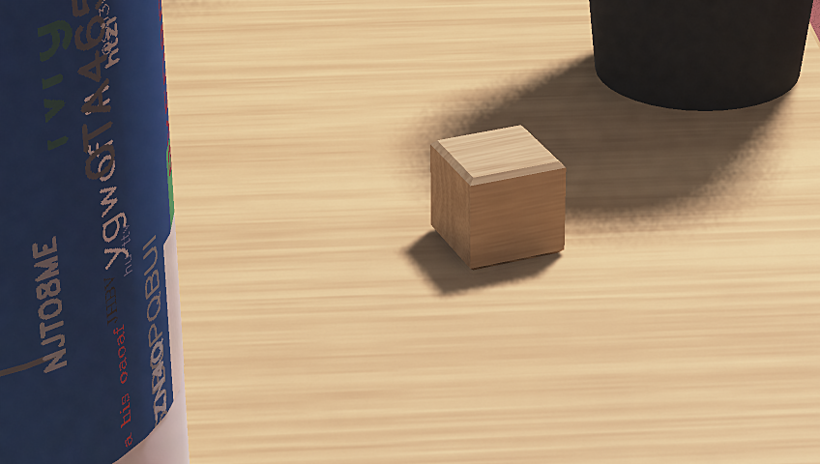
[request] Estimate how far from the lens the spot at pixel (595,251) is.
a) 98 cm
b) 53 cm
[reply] b
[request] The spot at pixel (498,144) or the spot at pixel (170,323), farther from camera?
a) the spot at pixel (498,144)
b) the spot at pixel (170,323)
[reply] a
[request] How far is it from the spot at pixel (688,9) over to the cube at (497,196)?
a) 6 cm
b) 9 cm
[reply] b
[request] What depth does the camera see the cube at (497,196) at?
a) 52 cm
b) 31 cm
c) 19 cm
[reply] a
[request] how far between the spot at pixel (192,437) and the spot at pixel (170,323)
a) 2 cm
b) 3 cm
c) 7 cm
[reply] c
